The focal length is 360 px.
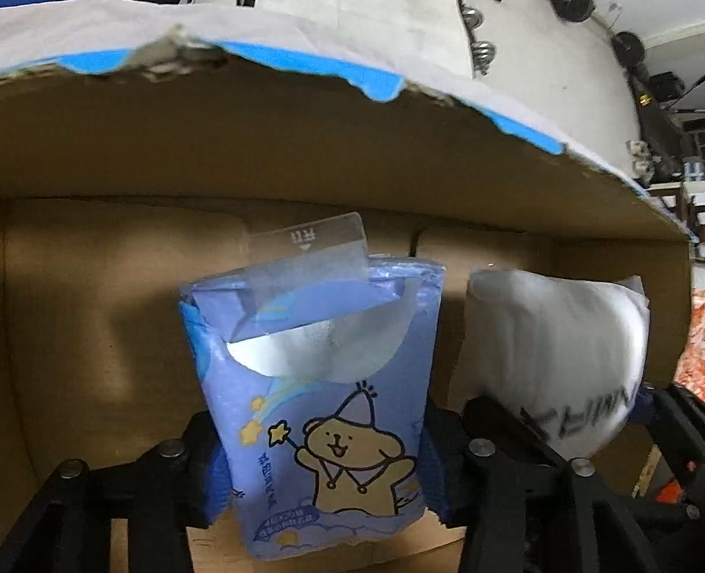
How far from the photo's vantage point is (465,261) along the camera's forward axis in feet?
0.621

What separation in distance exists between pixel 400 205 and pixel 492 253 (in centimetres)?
8.0

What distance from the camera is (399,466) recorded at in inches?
3.70

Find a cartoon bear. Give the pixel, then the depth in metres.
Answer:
(352,463), 0.092 metres

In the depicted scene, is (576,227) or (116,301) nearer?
(116,301)

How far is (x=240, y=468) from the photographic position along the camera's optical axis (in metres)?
0.085

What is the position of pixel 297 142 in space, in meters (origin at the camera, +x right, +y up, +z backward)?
(-0.012, 0.031, -0.072)

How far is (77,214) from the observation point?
11.5 cm

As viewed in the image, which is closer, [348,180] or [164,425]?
[348,180]

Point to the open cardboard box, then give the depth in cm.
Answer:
(262, 147), 7.5 cm

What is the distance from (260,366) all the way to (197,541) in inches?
6.20

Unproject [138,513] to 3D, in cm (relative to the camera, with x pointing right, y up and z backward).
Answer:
(-4.0, -4.5, -5.0)

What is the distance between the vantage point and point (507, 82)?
3.811 ft

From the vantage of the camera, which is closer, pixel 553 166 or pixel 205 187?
pixel 553 166

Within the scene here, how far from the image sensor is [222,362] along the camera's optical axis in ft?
0.250

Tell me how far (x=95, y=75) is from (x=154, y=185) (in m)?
0.080

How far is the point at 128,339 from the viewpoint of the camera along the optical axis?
12.9 cm

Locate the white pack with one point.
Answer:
(553, 351)

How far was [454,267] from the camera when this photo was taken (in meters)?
0.186

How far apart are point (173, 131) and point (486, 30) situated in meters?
1.584
